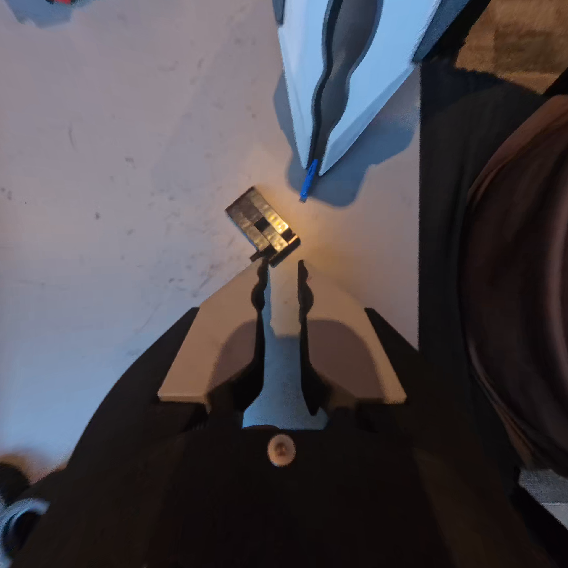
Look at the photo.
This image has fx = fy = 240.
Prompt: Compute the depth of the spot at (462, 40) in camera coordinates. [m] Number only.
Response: 0.758

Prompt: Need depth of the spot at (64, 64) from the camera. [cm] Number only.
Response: 16.0

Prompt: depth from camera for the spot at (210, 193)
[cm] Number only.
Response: 15.7

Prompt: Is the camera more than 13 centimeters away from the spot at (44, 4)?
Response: yes

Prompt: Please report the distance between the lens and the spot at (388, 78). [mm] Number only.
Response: 106

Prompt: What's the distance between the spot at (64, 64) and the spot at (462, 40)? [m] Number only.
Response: 1.125

